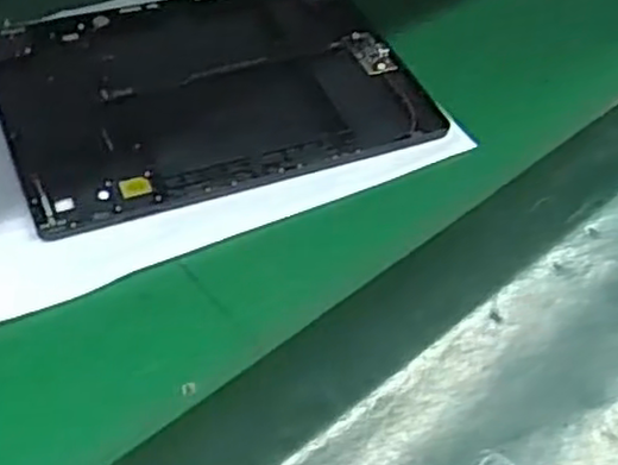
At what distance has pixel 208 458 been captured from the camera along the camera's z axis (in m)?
0.336

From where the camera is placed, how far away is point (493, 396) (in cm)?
37.1

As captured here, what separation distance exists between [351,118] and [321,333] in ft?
0.494

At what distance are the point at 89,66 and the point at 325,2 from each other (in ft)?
0.549

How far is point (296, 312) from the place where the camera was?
1.297 feet

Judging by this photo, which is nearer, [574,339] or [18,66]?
[574,339]

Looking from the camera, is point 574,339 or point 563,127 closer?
point 574,339

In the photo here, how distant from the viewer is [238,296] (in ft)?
1.309

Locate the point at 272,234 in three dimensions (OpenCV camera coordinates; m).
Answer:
(-0.018, 0.001, 0.424)

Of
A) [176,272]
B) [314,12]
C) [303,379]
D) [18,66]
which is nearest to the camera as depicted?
[303,379]

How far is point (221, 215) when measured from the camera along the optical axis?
16.71 inches

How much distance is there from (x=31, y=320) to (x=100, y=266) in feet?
0.133

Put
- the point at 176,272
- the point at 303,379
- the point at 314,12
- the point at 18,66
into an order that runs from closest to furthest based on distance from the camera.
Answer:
the point at 303,379 < the point at 176,272 < the point at 18,66 < the point at 314,12

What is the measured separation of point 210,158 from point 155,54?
0.091 metres

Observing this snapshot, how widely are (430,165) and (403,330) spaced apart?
12.0cm

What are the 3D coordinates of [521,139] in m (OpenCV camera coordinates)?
(0.123, -0.054, 0.490)

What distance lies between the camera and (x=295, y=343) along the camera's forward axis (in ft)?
1.258

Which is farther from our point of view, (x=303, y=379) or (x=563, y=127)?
(x=563, y=127)

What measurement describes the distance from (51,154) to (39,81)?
58 mm

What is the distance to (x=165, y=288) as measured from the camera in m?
0.395

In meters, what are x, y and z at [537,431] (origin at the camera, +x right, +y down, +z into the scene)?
(0.097, 0.084, 0.366)

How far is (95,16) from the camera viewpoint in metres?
0.508

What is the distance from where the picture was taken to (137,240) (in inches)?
15.96
